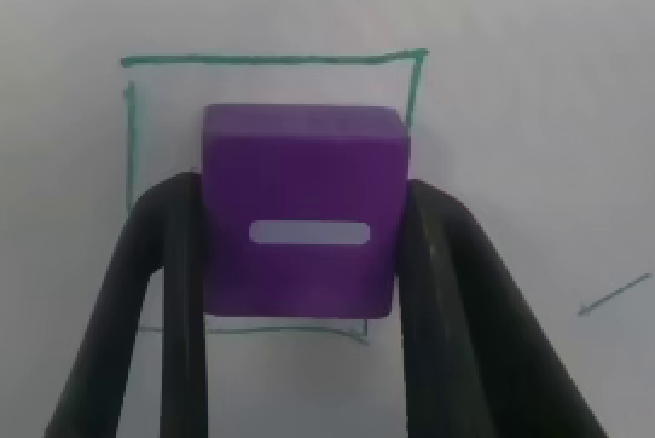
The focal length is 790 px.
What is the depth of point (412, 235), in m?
0.115
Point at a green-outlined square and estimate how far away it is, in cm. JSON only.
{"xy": [136, 61], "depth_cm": 11.9}
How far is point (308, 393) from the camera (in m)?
0.149
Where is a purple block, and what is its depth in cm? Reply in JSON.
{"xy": [303, 160], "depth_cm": 11.4}
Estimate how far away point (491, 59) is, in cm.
12.2
